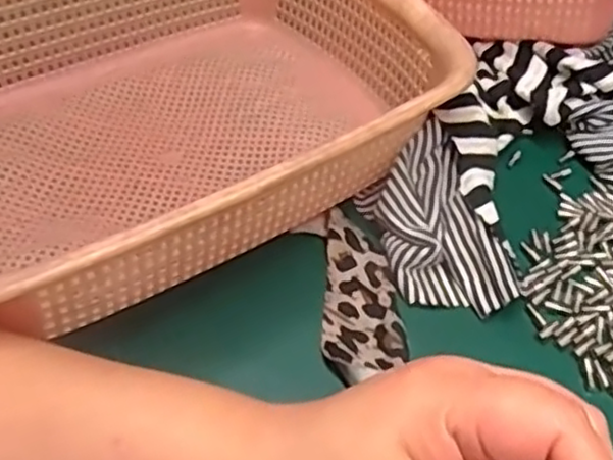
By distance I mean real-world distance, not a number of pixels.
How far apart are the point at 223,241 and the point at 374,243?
3.27 inches

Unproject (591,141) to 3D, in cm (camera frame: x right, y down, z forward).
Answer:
(17.2, -5.4, 42.6)

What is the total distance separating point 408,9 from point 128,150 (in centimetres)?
18.1

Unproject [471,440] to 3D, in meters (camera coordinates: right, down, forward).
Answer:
(0.048, 0.060, 0.212)

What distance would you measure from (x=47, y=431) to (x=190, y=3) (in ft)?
1.020

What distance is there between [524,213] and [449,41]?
0.105 metres

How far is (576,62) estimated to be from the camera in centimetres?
42.8

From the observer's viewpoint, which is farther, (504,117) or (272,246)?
(504,117)

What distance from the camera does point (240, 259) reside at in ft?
1.208

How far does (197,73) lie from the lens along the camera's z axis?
46.6cm

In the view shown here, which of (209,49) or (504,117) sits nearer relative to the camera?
(504,117)

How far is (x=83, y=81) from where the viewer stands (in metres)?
0.459

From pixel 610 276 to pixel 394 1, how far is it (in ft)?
0.640

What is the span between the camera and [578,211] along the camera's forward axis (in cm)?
40.1

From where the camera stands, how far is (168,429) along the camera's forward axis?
9.99 inches

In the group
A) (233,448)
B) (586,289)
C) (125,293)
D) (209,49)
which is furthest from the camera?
(209,49)

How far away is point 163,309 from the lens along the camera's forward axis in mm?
352

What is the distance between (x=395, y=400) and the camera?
0.225m

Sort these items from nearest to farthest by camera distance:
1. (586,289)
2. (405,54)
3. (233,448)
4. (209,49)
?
(233,448), (586,289), (405,54), (209,49)

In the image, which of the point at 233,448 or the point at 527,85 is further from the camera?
the point at 527,85

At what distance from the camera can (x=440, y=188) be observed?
384 mm

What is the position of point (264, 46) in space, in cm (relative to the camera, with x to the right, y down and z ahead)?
(-2.8, -12.5, 49.3)

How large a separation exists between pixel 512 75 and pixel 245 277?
0.681ft
